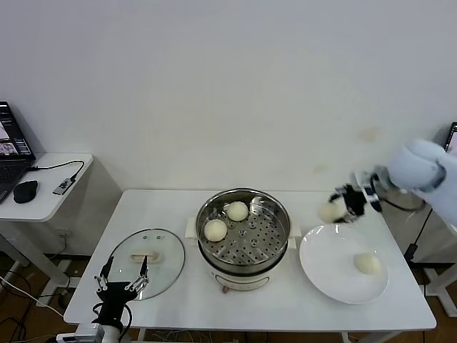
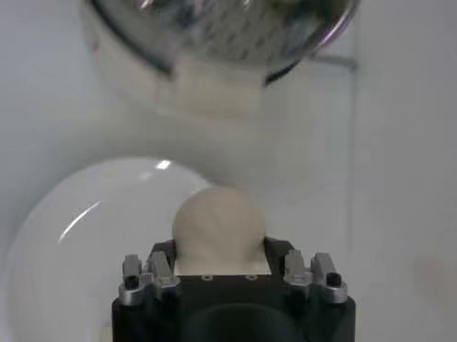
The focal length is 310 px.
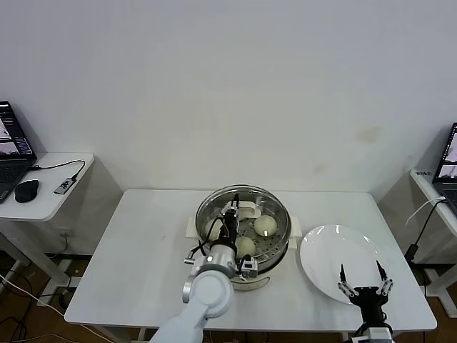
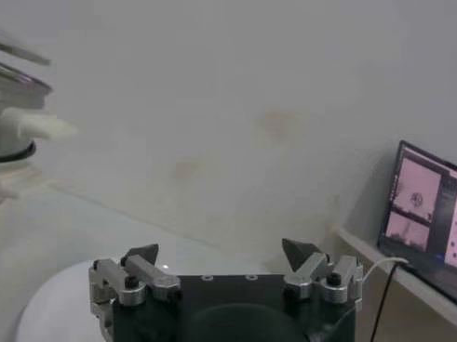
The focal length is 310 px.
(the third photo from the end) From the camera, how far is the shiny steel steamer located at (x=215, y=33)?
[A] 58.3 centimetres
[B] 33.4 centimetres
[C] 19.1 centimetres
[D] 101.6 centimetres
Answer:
[B]
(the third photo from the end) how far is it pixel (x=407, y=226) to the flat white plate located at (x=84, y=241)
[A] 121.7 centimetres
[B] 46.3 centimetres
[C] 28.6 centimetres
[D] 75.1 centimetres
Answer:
[B]
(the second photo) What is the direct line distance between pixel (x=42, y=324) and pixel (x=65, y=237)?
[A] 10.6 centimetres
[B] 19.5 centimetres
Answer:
[A]
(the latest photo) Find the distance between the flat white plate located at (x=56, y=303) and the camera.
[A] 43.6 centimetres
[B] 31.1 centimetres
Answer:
[B]
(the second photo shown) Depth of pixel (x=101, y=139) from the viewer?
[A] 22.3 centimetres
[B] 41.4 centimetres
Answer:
[B]
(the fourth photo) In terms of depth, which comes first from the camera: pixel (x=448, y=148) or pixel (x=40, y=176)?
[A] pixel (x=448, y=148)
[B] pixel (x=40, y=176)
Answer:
[B]
